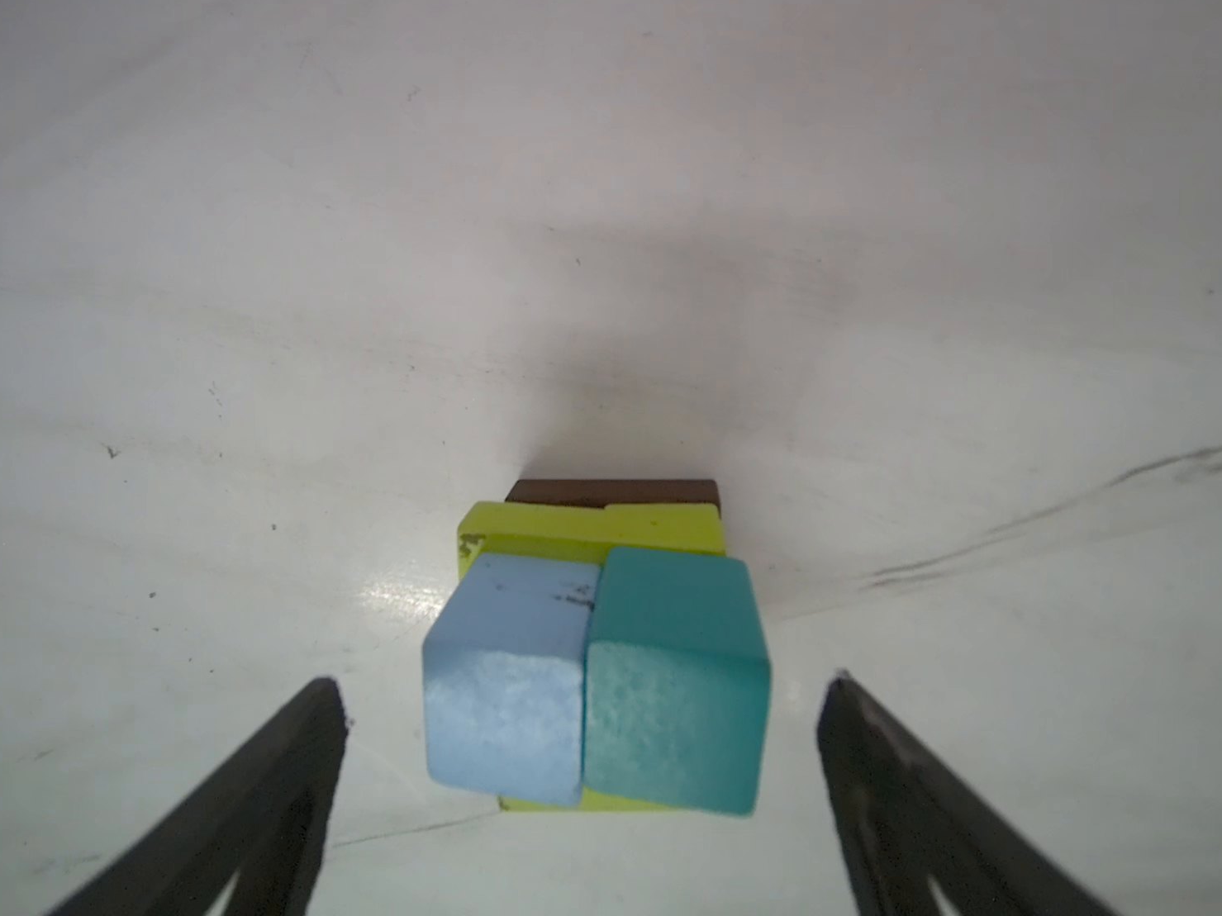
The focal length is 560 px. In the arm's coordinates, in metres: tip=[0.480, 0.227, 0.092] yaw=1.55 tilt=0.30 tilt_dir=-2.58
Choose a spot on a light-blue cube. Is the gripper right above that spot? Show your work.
Light-blue cube: pixel (506, 638)
Where the gripper would land: (573, 707)
Gap right in the image ≈ -0.012 m
Gap up in the image ≈ 0.010 m
Image right, in the arm's axes = (cos(yaw), sin(yaw)) = (cos(1.55), sin(1.55)) = (0.021, 1.000)
Image up, in the arm's axes = (-sin(yaw), cos(yaw)) = (-1.000, 0.021)
Move = gap right × image right + gap up × image up = -0.012 × (0.021, 1.000) + 0.010 × (-1.000, 0.021) = (-0.010, -0.012) m
Target = tip + move = (0.480, 0.227) + (-0.010, -0.012) = (0.470, 0.215) m
Distance to move = √((-0.010)² + (-0.012)²) = 0.016 m
Lined up (within 0.02 m)? 0.016 < 0.02, so yes
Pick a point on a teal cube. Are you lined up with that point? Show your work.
Teal cube: pixel (677, 652)
Where the gripper would land: (573, 707)
Gap right in the image ≈ 0.017 m
Gap up in the image ≈ 0.012 m
Image right, in the arm's axes = (cos(yaw), sin(yaw)) = (cos(1.55), sin(1.55)) = (0.021, 1.000)
Image up, in the arm's axes = (-sin(yaw), cos(yaw)) = (-1.000, 0.021)
Move = gap right × image right + gap up × image up = 0.017 × (0.021, 1.000) + 0.012 × (-1.000, 0.021) = (-0.012, 0.017) m
Target = tip + move = (0.480, 0.227) + (-0.012, 0.017) = (0.468, 0.244) m
Distance to move = √((-0.012)² + 0.017²) = 0.021 m
Lined up (within 0.02 m)? 0.021 ≥ 0.02, so no
